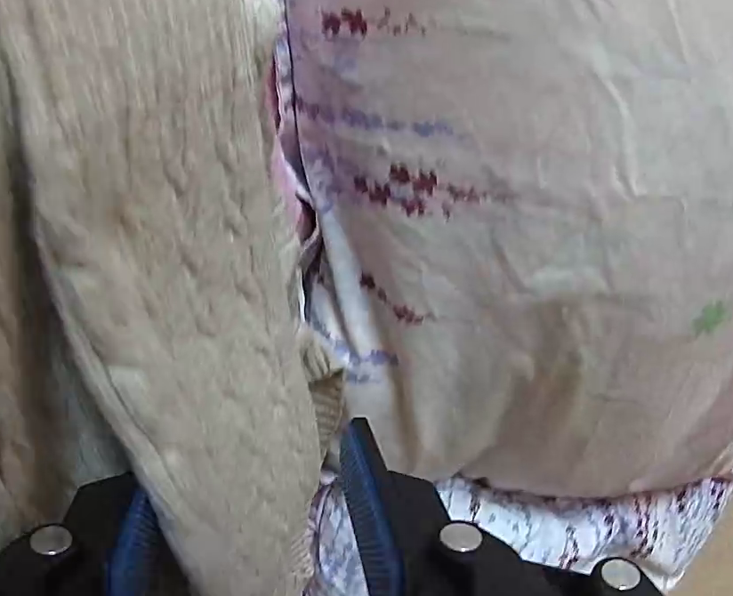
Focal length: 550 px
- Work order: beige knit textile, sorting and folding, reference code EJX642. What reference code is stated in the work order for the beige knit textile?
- EJX642
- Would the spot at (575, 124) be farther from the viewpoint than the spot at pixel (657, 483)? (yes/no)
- No.
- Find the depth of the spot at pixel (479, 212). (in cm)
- 20.1 centimeters.
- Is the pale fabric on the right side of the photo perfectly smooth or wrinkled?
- The pale fabric on the right is wrinkled.
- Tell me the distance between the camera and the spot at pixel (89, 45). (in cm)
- 7.9 centimeters.
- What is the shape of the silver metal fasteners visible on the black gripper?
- The silver fasteners are round.
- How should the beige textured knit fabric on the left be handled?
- Grip it gently to avoid snagging.
